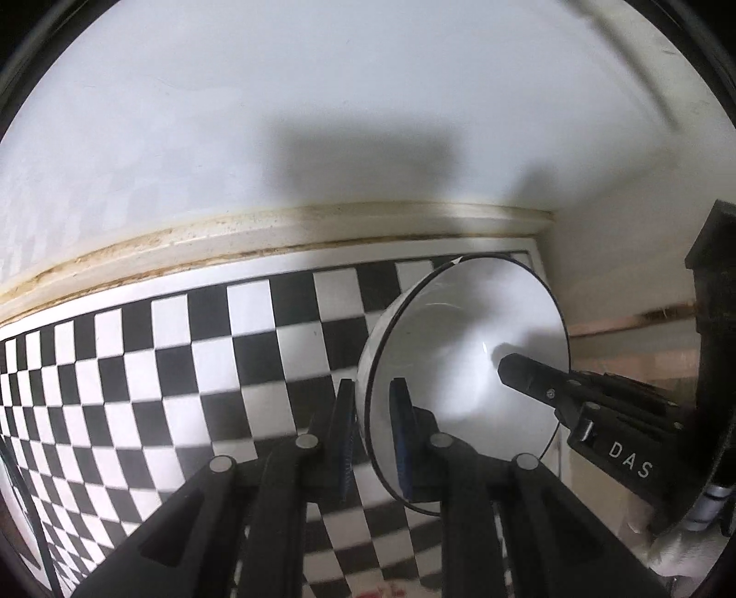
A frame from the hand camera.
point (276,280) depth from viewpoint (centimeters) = 28.5
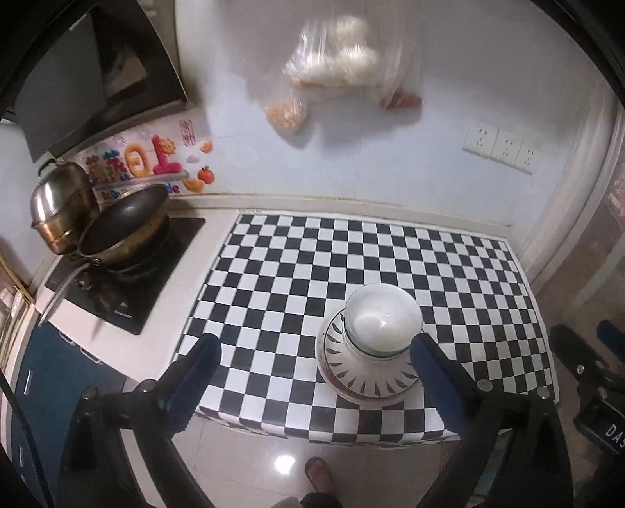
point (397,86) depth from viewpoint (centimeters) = 39.0
